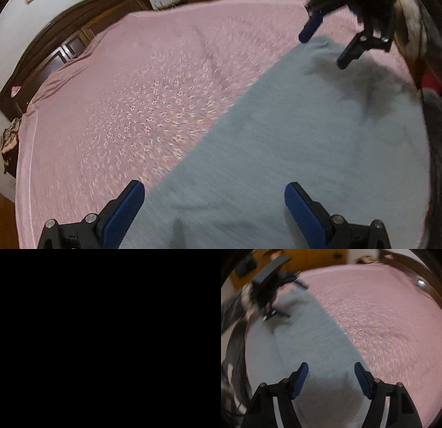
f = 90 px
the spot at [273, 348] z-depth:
0.21 meters
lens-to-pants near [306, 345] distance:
0.21 meters
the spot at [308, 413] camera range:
0.14 meters
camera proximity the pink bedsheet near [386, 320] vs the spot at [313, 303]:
the pink bedsheet near [386, 320]
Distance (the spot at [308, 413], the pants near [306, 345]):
0.17 meters
